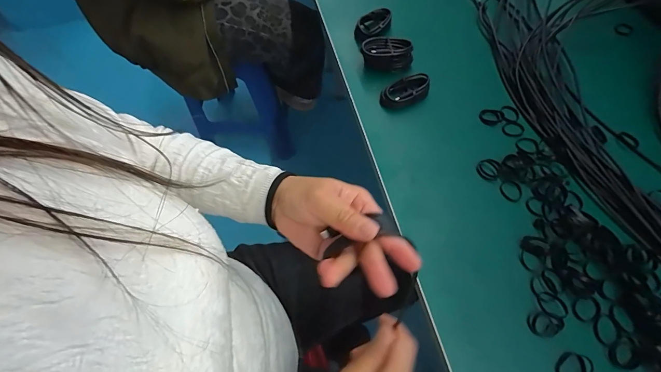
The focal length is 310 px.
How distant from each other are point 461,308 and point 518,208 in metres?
0.137

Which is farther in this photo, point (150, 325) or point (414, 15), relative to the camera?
point (414, 15)

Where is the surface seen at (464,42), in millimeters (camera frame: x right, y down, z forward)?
(226, -240, 527)

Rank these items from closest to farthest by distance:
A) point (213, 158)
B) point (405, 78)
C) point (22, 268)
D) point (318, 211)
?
point (22, 268) < point (318, 211) < point (213, 158) < point (405, 78)

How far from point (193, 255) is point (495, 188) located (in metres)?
0.349

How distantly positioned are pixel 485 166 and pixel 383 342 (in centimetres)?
25.3

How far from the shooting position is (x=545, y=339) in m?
0.308

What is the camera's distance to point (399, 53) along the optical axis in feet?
1.507

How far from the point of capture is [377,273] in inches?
9.13

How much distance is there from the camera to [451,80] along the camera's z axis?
0.481m

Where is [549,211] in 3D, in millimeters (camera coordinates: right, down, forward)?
(256, 30, 367)

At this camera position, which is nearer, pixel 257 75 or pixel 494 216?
pixel 494 216

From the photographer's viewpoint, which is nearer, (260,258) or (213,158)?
(213,158)

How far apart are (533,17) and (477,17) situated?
85mm

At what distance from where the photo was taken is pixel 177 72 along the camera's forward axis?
806 millimetres

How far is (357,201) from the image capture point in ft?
0.876

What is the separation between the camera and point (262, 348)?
30.3cm

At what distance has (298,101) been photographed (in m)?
1.129

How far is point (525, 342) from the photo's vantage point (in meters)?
0.312

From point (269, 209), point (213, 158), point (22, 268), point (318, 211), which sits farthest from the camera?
point (213, 158)

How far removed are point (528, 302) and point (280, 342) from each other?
0.919ft

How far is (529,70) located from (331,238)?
15.90 inches

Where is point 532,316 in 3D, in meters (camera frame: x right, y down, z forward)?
(0.206, 0.133, 0.320)
